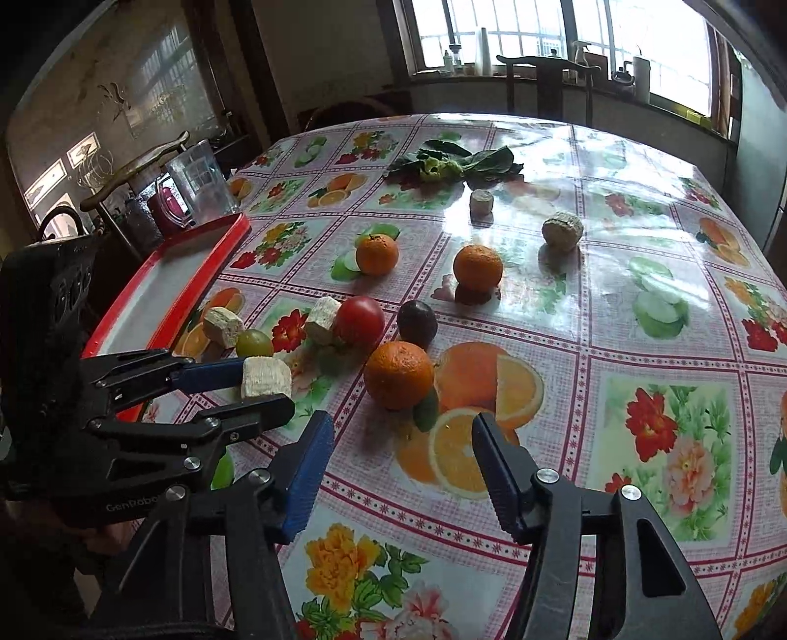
### Could you tell me the width of the tomato at (x=359, y=323) (mm)? Leave out the unit.
31

